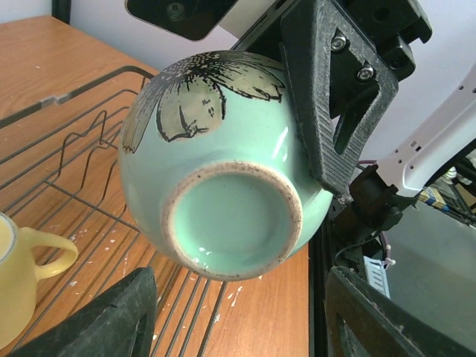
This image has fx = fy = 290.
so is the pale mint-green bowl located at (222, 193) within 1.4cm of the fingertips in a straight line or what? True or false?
false

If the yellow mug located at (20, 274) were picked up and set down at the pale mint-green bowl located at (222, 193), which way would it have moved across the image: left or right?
right

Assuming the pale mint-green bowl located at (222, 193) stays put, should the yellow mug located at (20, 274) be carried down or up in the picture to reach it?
up

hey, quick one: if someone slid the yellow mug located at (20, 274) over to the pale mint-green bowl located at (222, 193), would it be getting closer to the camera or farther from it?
closer

